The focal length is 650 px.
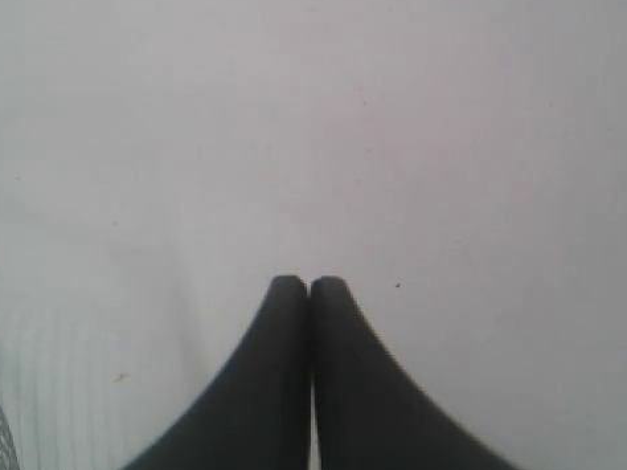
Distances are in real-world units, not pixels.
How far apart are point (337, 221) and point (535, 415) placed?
0.090 metres

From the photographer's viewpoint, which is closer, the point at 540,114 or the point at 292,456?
the point at 292,456

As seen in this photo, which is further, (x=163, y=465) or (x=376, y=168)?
(x=376, y=168)

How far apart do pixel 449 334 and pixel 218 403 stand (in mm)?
155

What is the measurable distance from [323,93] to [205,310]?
0.283 feet

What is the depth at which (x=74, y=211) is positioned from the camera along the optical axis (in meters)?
0.232

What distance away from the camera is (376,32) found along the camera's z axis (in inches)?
8.41

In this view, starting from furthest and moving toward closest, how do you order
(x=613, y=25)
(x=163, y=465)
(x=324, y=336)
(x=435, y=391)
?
(x=435, y=391)
(x=613, y=25)
(x=324, y=336)
(x=163, y=465)

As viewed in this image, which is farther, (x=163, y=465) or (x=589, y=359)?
(x=589, y=359)

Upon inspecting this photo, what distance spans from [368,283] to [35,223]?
12.1cm

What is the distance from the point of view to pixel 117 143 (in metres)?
0.228

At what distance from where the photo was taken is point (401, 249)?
221mm

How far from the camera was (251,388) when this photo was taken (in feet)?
0.273

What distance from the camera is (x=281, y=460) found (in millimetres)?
68

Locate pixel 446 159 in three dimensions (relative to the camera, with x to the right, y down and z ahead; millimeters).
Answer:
(44, -25, 216)

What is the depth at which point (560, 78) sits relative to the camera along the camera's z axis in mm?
209

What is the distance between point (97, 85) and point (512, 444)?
0.614 feet

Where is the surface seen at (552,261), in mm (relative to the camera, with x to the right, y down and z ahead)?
(77, 8, 216)

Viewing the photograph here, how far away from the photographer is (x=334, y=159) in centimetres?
22.0

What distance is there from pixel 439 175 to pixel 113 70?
0.391 feet

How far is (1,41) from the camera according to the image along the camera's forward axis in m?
0.228

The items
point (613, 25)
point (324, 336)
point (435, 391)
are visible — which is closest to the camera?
point (324, 336)

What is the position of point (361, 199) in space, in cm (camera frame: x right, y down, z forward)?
(1.6, -1.2, 22.0)
